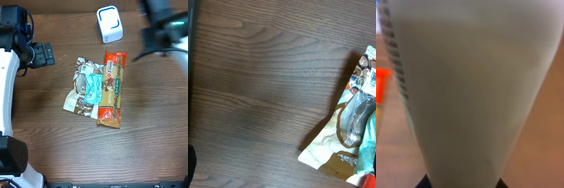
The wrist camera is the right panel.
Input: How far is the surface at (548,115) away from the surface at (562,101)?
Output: 0.05 m
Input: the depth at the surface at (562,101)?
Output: 0.42 m
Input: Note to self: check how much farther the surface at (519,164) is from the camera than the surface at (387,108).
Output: 0.05 m
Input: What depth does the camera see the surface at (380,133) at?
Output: 0.32 m
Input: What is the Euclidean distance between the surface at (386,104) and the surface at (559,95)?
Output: 0.40 m
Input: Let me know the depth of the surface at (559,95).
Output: 0.42 m
